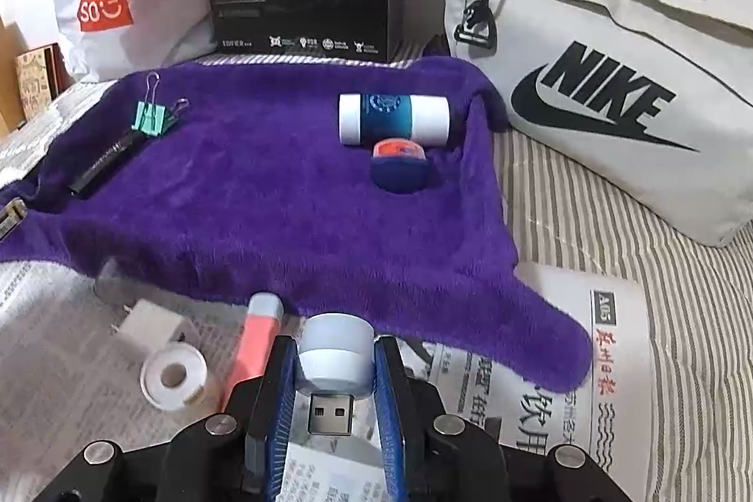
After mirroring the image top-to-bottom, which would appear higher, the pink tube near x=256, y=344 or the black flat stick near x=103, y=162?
the pink tube
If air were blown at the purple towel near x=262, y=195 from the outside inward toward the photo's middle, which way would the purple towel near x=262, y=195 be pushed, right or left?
right
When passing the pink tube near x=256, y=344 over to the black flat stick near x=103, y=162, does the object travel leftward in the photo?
yes
